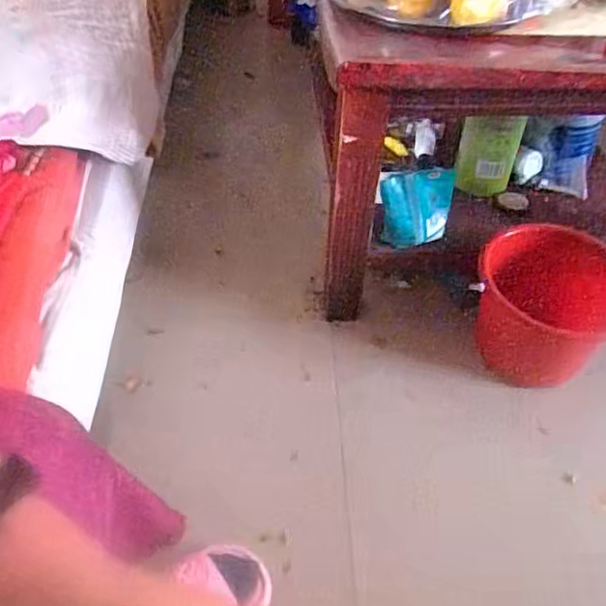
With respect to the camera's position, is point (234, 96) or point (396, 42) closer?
point (396, 42)

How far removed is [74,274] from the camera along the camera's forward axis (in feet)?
2.343

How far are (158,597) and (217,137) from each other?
106.4 cm

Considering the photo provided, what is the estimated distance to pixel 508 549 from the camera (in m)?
0.764

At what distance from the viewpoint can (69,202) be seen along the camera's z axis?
2.349 feet

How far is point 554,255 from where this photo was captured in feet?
3.002

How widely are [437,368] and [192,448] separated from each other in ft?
1.284

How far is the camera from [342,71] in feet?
2.094

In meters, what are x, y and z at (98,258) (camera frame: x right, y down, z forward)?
(-0.262, -0.057, 0.740)

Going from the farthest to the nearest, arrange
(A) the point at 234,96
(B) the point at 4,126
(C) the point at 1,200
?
(A) the point at 234,96
(B) the point at 4,126
(C) the point at 1,200

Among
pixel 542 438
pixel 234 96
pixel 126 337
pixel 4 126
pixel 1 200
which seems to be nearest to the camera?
pixel 1 200

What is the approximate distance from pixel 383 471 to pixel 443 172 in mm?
441

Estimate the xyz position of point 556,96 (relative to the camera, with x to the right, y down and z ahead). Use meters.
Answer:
(0.299, -0.244, 0.675)

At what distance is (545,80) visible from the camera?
64.8 centimetres

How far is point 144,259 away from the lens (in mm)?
1095

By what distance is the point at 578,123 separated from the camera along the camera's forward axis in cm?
100.7

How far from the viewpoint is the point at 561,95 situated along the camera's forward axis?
2.212 ft

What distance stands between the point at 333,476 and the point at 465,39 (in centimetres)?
58.9

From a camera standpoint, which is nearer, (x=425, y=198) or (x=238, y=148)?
(x=425, y=198)

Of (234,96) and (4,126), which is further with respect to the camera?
(234,96)

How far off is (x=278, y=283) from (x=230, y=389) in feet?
0.778

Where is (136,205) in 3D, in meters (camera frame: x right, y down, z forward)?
(-0.250, -0.147, 0.865)

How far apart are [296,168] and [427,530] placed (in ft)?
2.292
